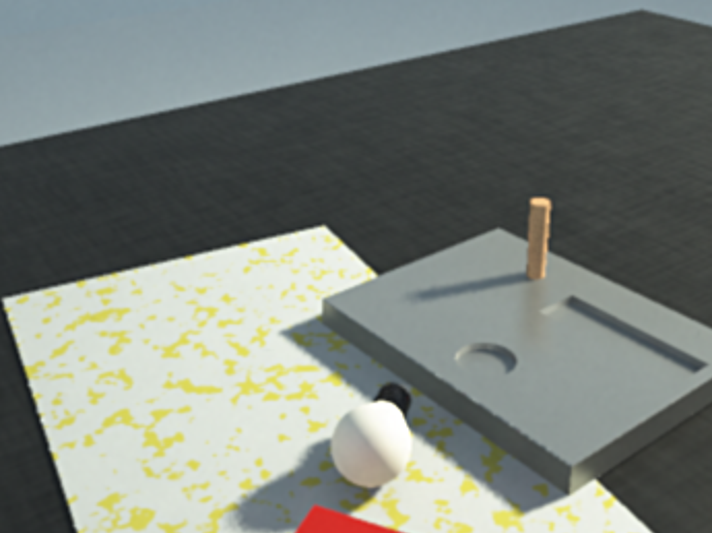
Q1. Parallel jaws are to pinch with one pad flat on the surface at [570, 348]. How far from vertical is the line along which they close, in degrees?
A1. 0 deg

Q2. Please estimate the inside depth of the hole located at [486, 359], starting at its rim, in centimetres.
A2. 0.4 cm

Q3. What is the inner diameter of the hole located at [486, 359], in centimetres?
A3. 3.1 cm

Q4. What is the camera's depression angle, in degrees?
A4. 28 deg

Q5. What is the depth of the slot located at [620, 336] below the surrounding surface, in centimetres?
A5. 0.5 cm

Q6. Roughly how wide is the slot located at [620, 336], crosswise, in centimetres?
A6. 2.8 cm

